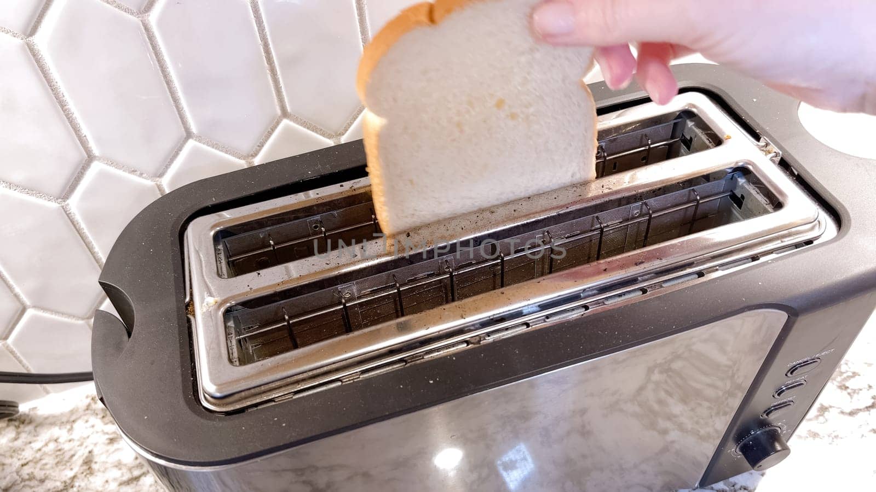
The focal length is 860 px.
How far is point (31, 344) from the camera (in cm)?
51.2
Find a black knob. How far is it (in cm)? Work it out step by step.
Location: (764, 448)
Endpoints: (741, 454), (787, 443)
Span in the image = √((787 − 741)² + (454 − 443)²) = 47 px
Real span ≈ 2.3 cm
Distance = focal length × real span ÷ span in the image = 860 × 2.3 ÷ 47 = 42.1 cm
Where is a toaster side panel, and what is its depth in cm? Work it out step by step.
Location: (542, 427)
Endpoints: (174, 488), (757, 370)
Span in the image = √((757 − 174)² + (488 − 370)²) = 595 px
Real span ≈ 25.2 cm
Distance = focal length × real span ÷ span in the image = 860 × 25.2 ÷ 595 = 36.4 cm
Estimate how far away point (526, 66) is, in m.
0.367
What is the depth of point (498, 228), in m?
0.390
